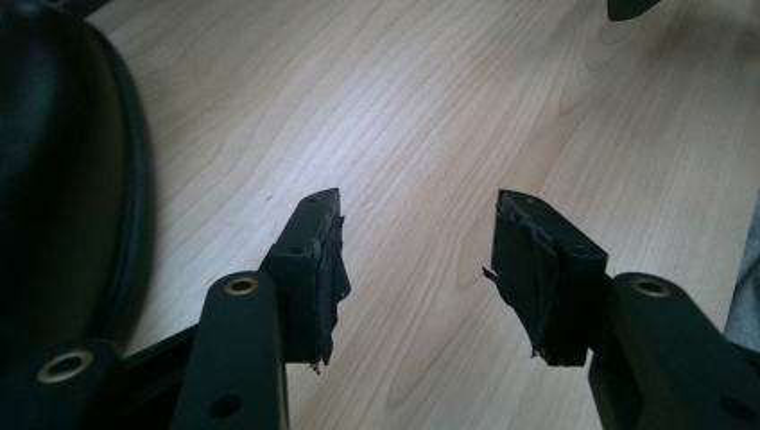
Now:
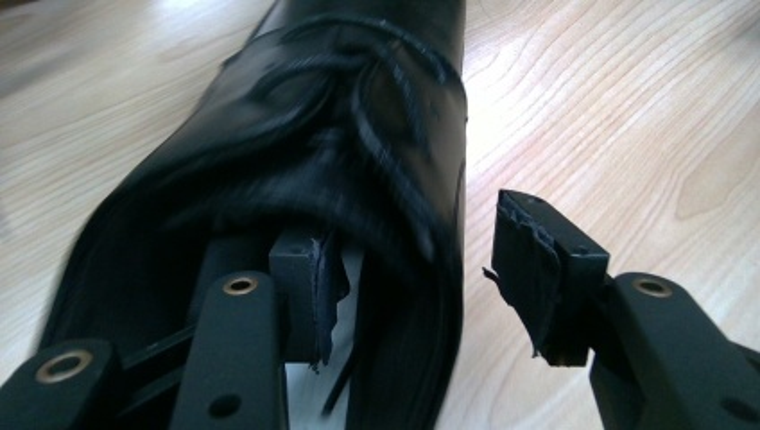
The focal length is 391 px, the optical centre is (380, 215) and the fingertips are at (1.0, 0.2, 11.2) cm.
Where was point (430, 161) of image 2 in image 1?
out of view
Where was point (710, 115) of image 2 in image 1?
[485, 154]
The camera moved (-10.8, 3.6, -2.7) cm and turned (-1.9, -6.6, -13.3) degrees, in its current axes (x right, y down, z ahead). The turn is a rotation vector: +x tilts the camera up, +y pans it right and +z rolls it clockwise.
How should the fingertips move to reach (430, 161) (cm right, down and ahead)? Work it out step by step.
Same point in image 1: out of view, so can't triangulate
Estimated depth ≈ 10.5 cm
Right of the camera = (x - centre x) × depth / focal length = (430 - 380) × 10.5 / 391 = 1.3 cm
Down from the camera = (y - centre y) × depth / focal length = (161 - 215) × 10.5 / 391 = -1.5 cm
From the fingertips = (right, down, depth) - fingertips = (1.3, -1.5, 10.5) - (1.0, 0.2, 11.2) = (0.3, -1.7, -0.7) cm
Between the fingers? maybe
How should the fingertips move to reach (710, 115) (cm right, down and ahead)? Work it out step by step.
Same point in image 1: (485, 154)
Lens distortion: small
Without the rotation = (485, 154) rotated by (1.9, 6.6, 13.3) degrees = (549, 170)
Parallax in x = 549 - 710 = -161 px
Pixels from centre = 549 - 380 = 169 px
Depth = (focal length × move right - pixels from centre × move ahead) / parallax = (391 × (-10.8) - 169 × (-2.7)) / (-161) = (-4222.8 - (-456.3)) / (-161) = -3766.5 / (-161) = 23.4 cm
Right of the camera ≈ 20.0 cm
Down from the camera ≈ -6.1 cm
From the fingertips = (right, down, depth) - fingertips = (20.0, -6.1, 23.4) - (1.0, 0.2, 11.2) = (19.0, -6.3, 12.2) cm
Between the fingers? no
